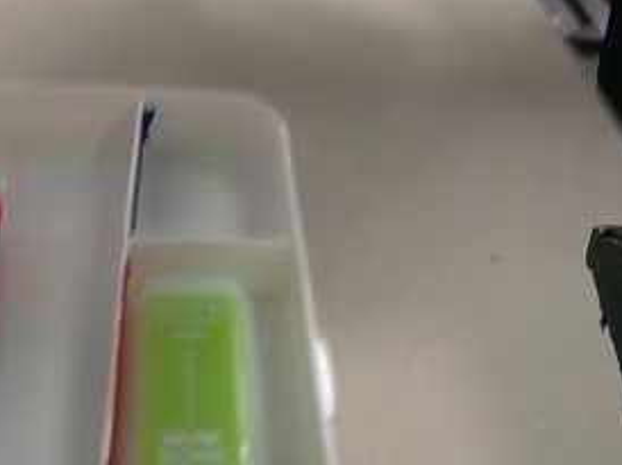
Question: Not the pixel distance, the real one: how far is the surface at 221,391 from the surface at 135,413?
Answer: ~1.6cm

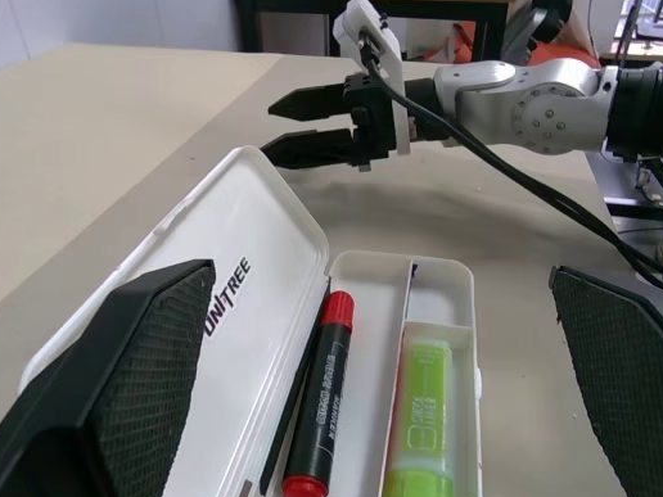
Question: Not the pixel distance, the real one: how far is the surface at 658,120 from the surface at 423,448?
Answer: ~25.2cm

